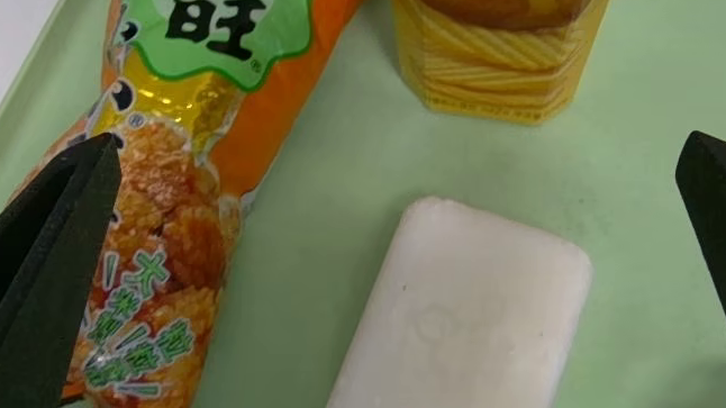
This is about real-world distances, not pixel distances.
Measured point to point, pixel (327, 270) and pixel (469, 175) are 60 mm apart.
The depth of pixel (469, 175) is 258 mm.
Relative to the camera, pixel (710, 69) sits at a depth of 264 mm.
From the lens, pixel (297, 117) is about 271 mm away.
